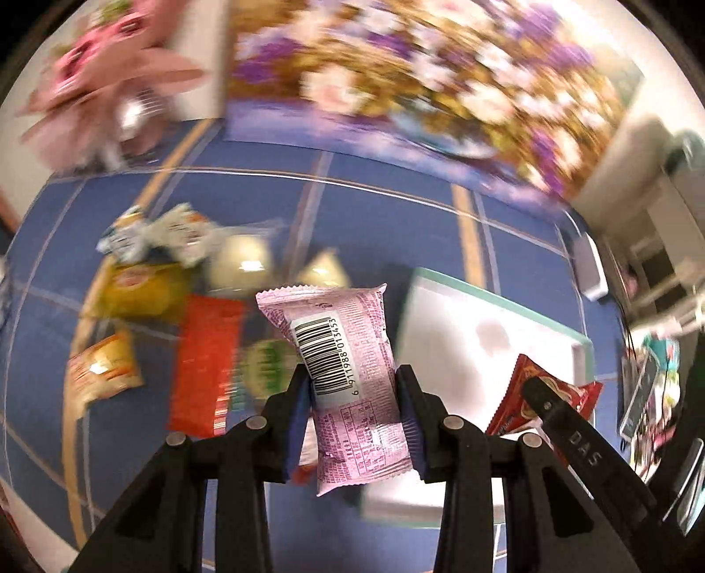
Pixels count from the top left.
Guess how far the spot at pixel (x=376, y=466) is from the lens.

That's 10.3 cm.

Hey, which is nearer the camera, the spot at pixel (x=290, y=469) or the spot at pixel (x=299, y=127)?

It looks like the spot at pixel (x=290, y=469) is nearer.

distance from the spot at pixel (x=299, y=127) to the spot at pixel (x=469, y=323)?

Around 33.2 cm.

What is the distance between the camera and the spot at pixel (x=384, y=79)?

The camera is 25.0 cm from the spot at pixel (x=384, y=79).

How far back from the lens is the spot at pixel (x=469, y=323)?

Close to 26.6 cm.

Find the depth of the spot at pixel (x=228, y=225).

The spot at pixel (x=228, y=225) sits about 26.8 cm away.

